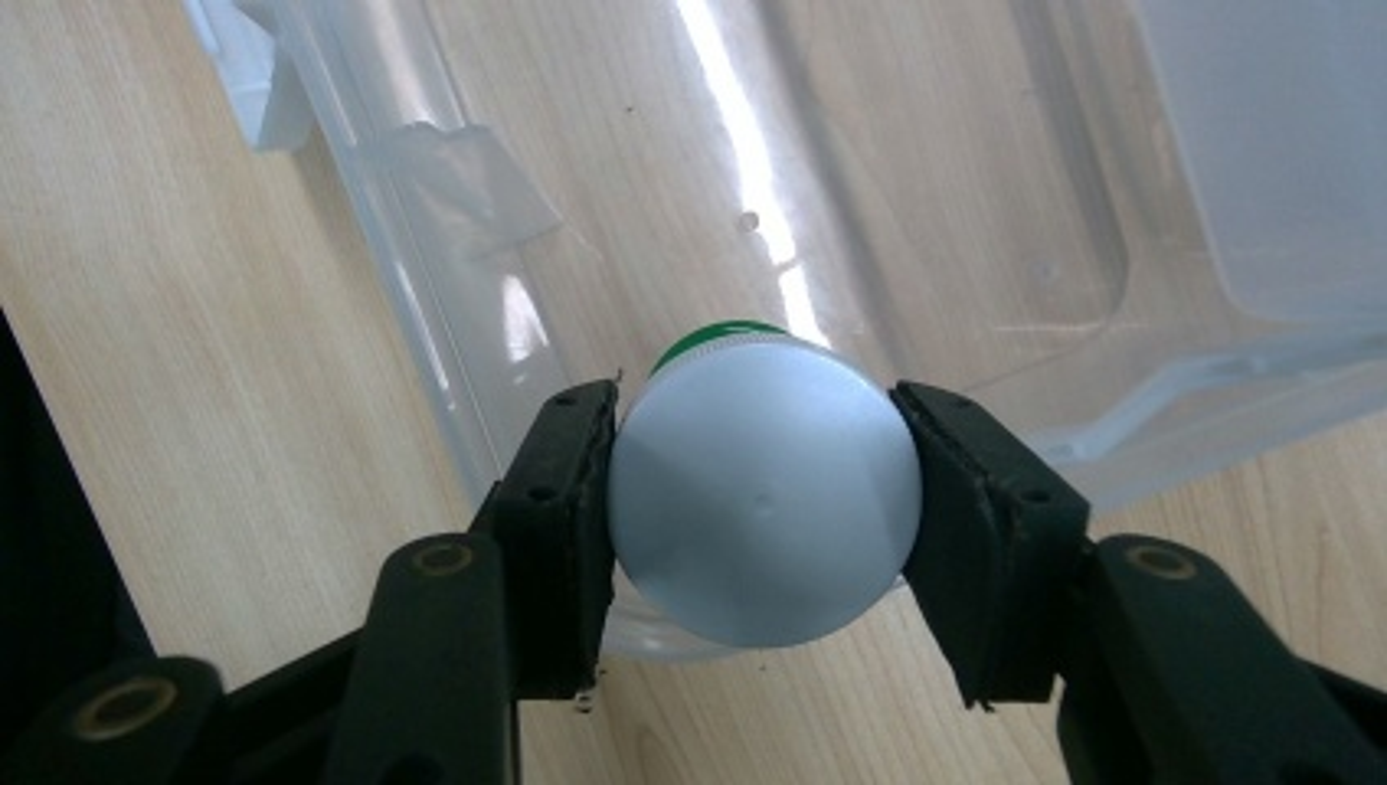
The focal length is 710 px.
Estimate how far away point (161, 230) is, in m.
0.212
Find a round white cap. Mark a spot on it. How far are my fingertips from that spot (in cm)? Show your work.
Where the fingertips would meet: pixel (748, 433), depth ≈ 11.2 cm
Round white cap: pixel (763, 492), depth ≈ 8.6 cm
Ahead = object depth - fingertip depth = 8.6 - 11.2 = -2.6 cm
Right of the fingertips ≈ 0.0 cm
Down from the fingertips ≈ 0.6 cm
Straight-line distance = sqrt(ahead^2 + right^2 + down^2) = sqrt((-2.6)^2 + 0.0^2 + 0.6^2) = 2.7 cm
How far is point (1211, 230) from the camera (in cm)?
22.0
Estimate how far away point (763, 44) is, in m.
0.212
